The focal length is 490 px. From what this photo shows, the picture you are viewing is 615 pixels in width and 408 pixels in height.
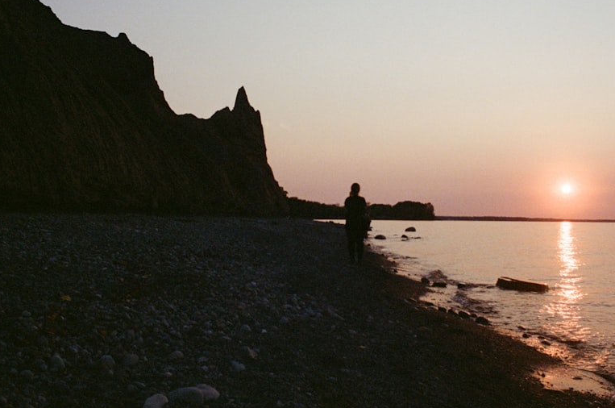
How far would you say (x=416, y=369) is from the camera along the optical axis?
9.18 metres

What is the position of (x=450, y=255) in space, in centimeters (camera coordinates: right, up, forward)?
(1505, -537, 5094)

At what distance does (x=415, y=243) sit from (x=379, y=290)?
53.9 m

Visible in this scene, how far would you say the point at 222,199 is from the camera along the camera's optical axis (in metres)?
49.8

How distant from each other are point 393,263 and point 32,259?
90.1 feet

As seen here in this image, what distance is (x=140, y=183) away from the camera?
30.7 metres

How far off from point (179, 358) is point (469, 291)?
20283 millimetres

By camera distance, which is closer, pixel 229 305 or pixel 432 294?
pixel 229 305

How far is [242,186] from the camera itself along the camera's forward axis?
66.0m

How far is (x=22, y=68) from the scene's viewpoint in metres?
21.5

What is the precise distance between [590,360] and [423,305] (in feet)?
19.1

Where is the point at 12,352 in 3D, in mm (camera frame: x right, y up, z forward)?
(-3712, -1876, 6555)

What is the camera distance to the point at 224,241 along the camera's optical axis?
21140 mm

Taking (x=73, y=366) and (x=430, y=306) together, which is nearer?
(x=73, y=366)

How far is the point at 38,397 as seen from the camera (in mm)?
5726

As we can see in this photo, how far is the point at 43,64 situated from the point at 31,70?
1.91 metres

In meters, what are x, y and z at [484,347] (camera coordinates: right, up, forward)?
(4.37, -3.55, 11.97)

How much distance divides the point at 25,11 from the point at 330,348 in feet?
84.6

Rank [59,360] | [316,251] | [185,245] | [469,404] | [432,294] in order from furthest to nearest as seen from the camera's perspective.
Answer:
[316,251], [432,294], [185,245], [469,404], [59,360]

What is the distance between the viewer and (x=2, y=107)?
65.0 ft

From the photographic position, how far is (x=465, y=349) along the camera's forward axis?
11421 mm

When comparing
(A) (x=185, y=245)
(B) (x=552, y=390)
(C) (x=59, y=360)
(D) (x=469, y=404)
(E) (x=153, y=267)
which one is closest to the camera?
(C) (x=59, y=360)

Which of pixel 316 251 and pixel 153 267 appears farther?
pixel 316 251
